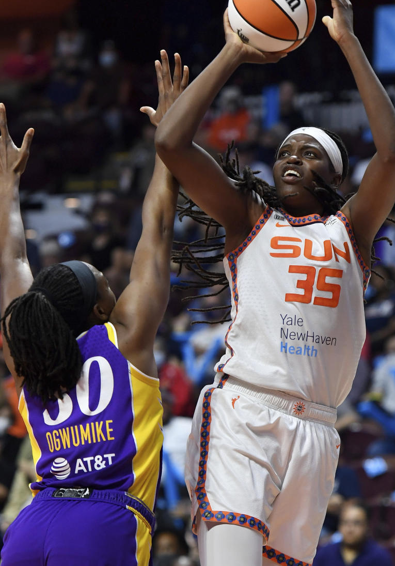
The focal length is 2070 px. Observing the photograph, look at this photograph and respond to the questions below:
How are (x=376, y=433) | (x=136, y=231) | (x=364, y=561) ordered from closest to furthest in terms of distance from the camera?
(x=364, y=561) → (x=376, y=433) → (x=136, y=231)

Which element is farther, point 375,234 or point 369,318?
point 369,318

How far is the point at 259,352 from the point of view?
273 inches

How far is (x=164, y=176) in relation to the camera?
7244mm

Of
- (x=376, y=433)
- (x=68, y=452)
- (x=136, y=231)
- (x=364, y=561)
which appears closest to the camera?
(x=68, y=452)

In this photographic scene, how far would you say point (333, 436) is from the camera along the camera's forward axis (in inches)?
283

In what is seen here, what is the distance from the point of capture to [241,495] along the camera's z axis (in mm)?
6691

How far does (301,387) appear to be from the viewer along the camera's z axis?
22.7 feet

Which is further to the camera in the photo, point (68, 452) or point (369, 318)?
point (369, 318)

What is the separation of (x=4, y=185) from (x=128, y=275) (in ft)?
43.4

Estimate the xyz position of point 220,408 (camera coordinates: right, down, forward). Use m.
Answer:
(0.08, 0.43, 7.02)

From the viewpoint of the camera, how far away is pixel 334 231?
7115 millimetres

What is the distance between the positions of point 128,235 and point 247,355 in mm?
15713

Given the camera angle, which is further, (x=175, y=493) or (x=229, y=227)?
(x=175, y=493)

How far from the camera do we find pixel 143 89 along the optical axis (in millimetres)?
29688

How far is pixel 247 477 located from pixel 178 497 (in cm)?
954

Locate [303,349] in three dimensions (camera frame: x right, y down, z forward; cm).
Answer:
(35, 22, 689)

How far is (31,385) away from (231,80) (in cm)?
2115

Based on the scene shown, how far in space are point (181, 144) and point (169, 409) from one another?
371 inches

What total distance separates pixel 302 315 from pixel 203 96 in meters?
0.80

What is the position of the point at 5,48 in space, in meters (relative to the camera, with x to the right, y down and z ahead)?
(-3.21, -3.92, 34.68)

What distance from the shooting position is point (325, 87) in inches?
998

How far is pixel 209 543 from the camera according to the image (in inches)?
265
